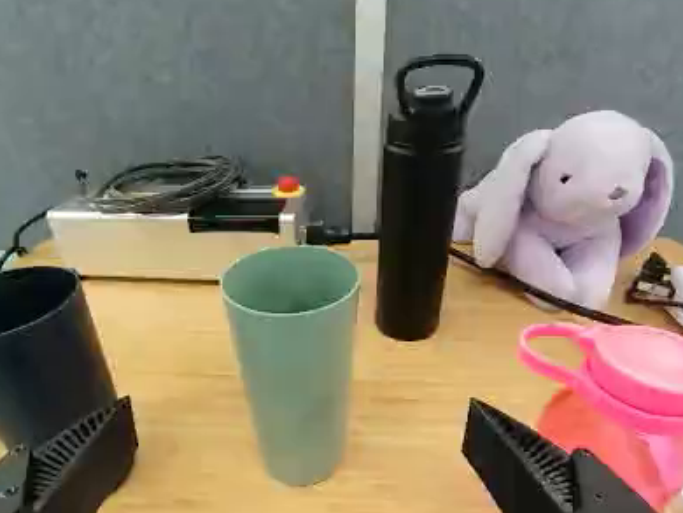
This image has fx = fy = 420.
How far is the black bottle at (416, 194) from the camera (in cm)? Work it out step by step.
Actual size: about 6.8 cm
Edge pixels: (380, 188), (456, 202)
Size in the image = sqrt((456 - 380)^2 + (202 - 188)^2) = 77 px
Depth = focal length * actual size / size in the image = 420 * 6.8 / 77 = 37.1 cm
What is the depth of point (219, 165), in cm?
61.9
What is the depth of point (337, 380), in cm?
26.5
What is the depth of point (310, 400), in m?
0.260
